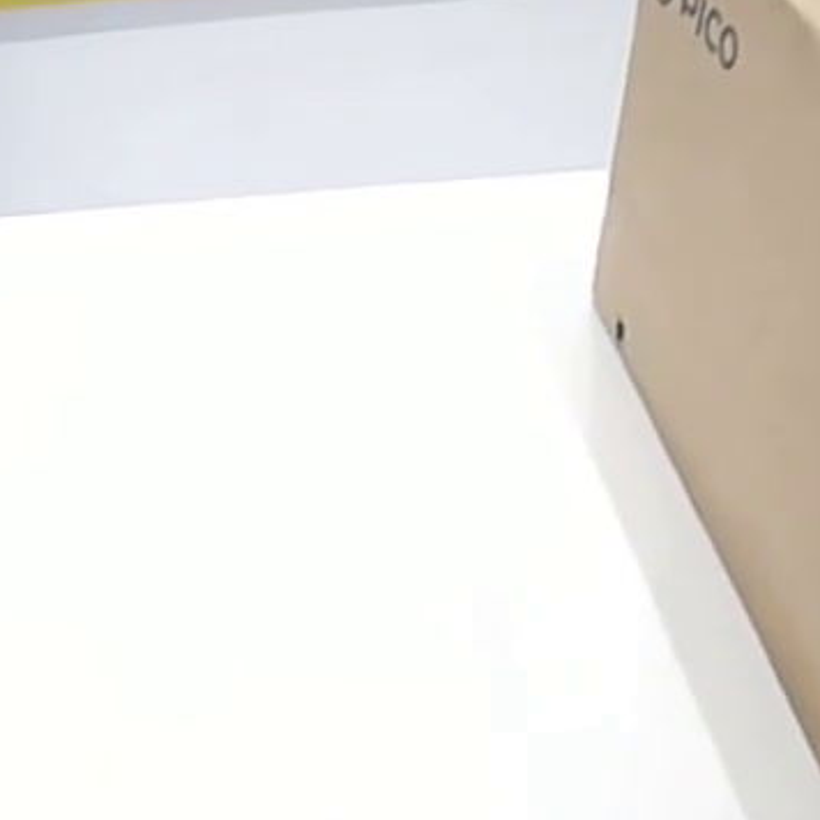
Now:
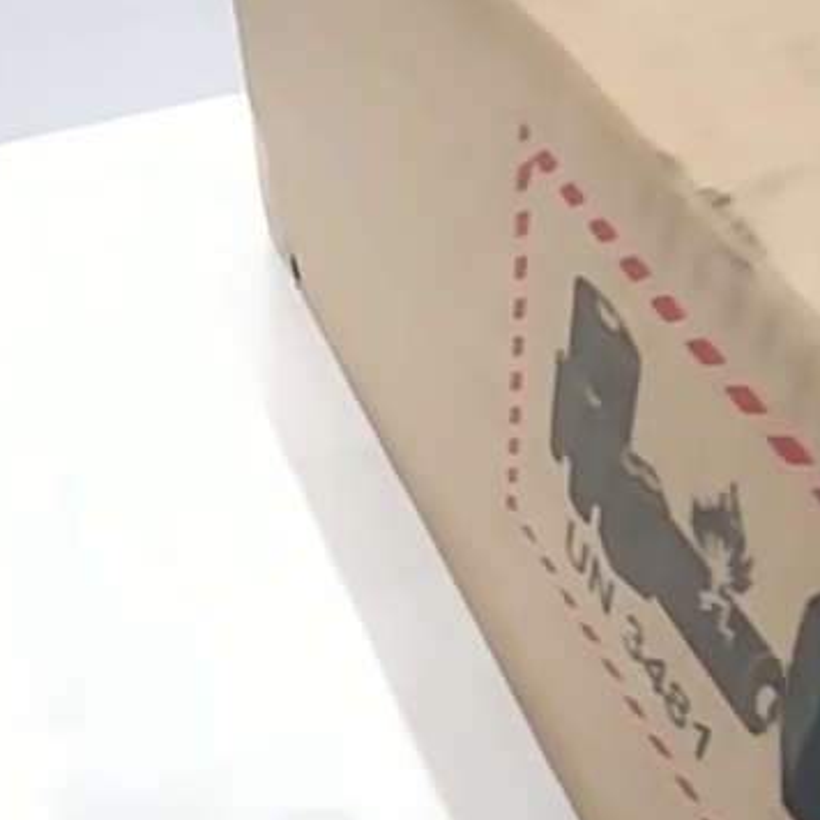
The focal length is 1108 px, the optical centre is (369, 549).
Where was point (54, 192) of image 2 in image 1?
[404, 238]
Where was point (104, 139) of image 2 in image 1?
[448, 199]
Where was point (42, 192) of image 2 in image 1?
[394, 237]
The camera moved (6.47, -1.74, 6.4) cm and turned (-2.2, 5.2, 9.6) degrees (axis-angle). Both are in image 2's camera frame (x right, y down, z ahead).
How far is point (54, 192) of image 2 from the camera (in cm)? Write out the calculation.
In image 1: (404, 238)
Lens distortion: small
Corrected for the turn = (404, 238) rotated by (2.2, -5.2, -9.6) degrees = (247, 198)
Parallax in x = 247 - 54 = 193 px
Pixels from centre = 247 - 369 = -122 px
Depth = (focal length * move right - pixels from centre * move ahead) / parallax = (1108 * 6.47 - (-122) * 6.4) / 193 = (7168.76 - (-780.8)) / 193 = 7949.56 / 193 = 41.2 cm
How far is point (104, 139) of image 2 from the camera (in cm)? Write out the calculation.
In image 1: (448, 199)
Lens distortion: small
Corrected for the turn = (448, 199) rotated by (2.2, -5.2, -9.6) degrees = (284, 152)
Parallax in x = 284 - 104 = 180 px
Pixels from centre = 284 - 369 = -85 px
Depth = (focal length * move right - pixels from centre * move ahead) / parallax = (1108 * 6.47 - (-85) * 6.4) / 180 = (7168.76 - (-544)) / 180 = 7712.76 / 180 = 42.8 cm
